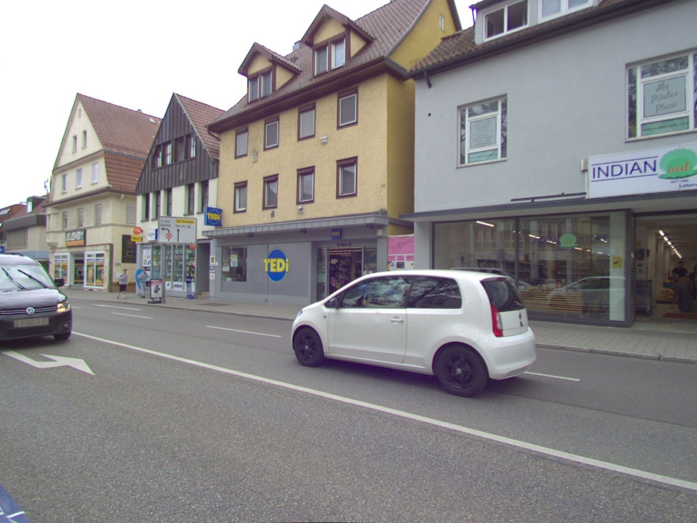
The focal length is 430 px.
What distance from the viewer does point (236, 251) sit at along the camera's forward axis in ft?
74.9

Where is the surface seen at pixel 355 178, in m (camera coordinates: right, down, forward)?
(0.23, -3.13, 16.75)

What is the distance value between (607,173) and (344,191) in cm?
904

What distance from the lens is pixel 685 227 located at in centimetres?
1693

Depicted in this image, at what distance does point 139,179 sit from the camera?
27299 mm

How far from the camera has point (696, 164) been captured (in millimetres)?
9749

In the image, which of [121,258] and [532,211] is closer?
[532,211]

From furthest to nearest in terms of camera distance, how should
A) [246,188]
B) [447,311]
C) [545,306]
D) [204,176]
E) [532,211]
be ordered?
1. [204,176]
2. [246,188]
3. [532,211]
4. [447,311]
5. [545,306]

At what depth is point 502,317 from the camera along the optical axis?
15.7 ft

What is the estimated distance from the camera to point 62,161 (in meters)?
36.2

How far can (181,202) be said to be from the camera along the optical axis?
24.2m

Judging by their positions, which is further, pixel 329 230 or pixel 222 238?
pixel 222 238

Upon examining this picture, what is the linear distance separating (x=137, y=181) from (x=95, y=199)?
11.3 feet

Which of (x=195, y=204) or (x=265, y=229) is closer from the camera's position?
(x=265, y=229)

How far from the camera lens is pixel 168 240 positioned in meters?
19.9

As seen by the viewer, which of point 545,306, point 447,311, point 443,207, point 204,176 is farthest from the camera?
point 204,176

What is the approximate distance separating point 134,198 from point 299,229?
19.5 m

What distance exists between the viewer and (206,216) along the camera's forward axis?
2116 centimetres

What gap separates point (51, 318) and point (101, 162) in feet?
87.7

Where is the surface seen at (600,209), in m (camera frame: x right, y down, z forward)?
(6.61, -1.34, 11.84)

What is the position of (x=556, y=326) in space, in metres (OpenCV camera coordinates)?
(2.11, 0.65, 4.56)

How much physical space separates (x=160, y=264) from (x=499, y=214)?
67.0ft

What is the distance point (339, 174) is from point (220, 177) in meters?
8.04
